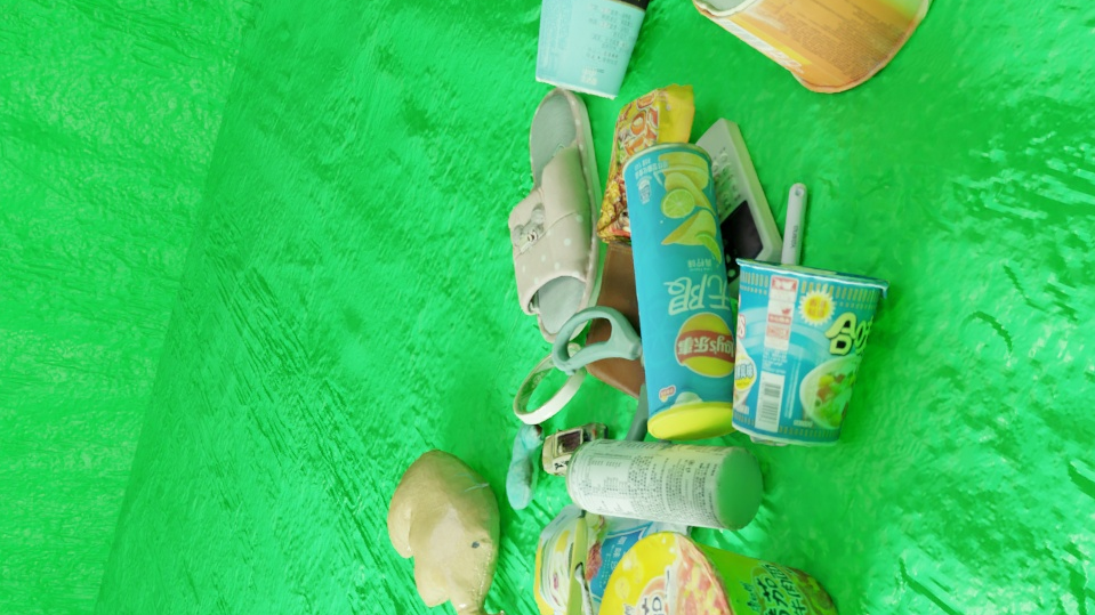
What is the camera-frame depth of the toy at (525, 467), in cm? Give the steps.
Edges: (531, 424), (515, 509)
Physical span parallel to the image plane: about 8.1 cm
Span in the image = sqrt((531 - 515)^2 + (509 - 424)^2) = 86 px
Focal length: about 1050 px
Depth = focal length * physical span / span in the image = 1050 * 8.1 / 86 = 98.9 cm
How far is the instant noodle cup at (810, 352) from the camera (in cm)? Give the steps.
Edges: (810, 268), (810, 445)
Physical span parallel to the image plane: about 11.4 cm
Span in the image = 445 - 268 = 177 px
Depth = focal length * physical span / span in the image = 1050 * 11.4 / 177 = 67.6 cm
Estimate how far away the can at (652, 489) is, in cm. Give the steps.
Edges: (566, 476), (762, 490)
Physical span parallel to the image plane: about 14.4 cm
Span in the image = sqrt((762 - 566)^2 + (490 - 476)^2) = 196 px
Depth = focal length * physical span / span in the image = 1050 * 14.4 / 196 = 77.1 cm
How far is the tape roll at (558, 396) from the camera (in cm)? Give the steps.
Edges: (580, 369), (534, 425)
Physical span parallel to the image plane: about 6.5 cm
Span in the image = sqrt((580 - 534)^2 + (425 - 369)^2) = 72 px
Depth = focal length * physical span / span in the image = 1050 * 6.5 / 72 = 94.8 cm
